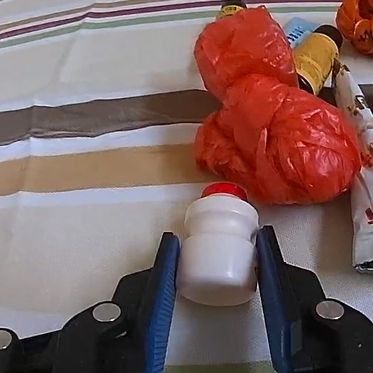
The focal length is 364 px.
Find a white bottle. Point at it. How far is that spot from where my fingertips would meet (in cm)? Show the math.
Where the fingertips would meet: at (215, 247), depth ≈ 13.1 cm
White bottle: at (218, 250), depth ≈ 10.6 cm
Ahead = object depth − fingertip depth = 10.6 − 13.1 = -2.5 cm
Right of the fingertips ≈ 0.1 cm
Down from the fingertips ≈ -0.6 cm
Distance = √(ahead² + right² + down²) = √((-2.5)² + 0.1² + (-0.6)²) = 2.6 cm
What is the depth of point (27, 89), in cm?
21.2
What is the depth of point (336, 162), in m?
0.115
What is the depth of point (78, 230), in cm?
14.0
